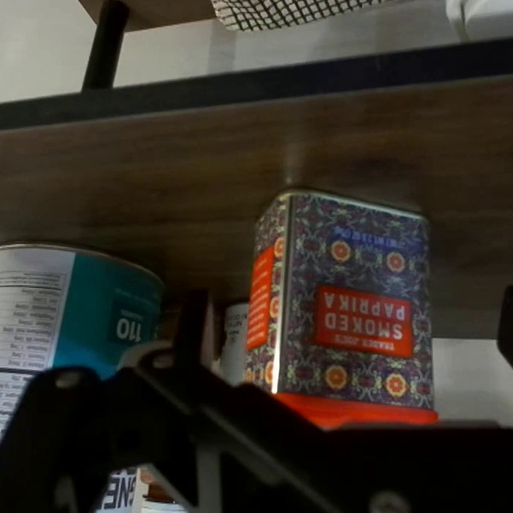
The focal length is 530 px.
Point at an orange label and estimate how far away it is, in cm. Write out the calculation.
Location: (363, 320)
Endpoints: (359, 351), (369, 294)
Size in pixels = sqrt((369 - 359)^2 + (351 - 294)^2) = 58 px
Real size: about 2.0 cm
Distance from the camera = focal length * real size / size in pixels = 530 * 2.0 / 58 = 18.3 cm
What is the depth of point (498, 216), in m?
0.206
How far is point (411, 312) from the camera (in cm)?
18.5
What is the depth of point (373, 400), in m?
0.170
